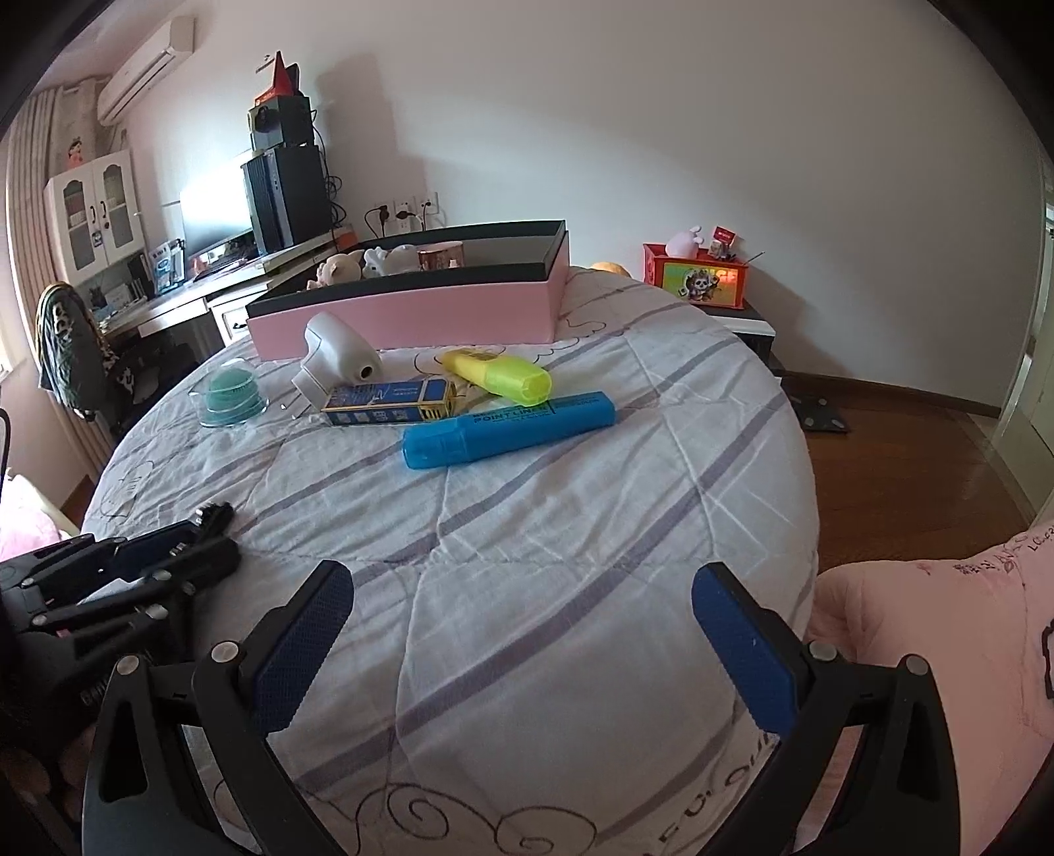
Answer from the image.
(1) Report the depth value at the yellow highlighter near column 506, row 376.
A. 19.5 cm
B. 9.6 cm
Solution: A. 19.5 cm
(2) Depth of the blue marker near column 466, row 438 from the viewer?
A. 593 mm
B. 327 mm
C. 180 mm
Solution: C. 180 mm
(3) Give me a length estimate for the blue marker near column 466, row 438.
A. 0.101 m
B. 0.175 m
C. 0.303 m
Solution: A. 0.101 m
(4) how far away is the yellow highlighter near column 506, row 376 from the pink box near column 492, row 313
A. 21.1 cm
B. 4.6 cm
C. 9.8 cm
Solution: C. 9.8 cm
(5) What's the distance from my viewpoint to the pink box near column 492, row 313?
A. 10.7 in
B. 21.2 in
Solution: A. 10.7 in
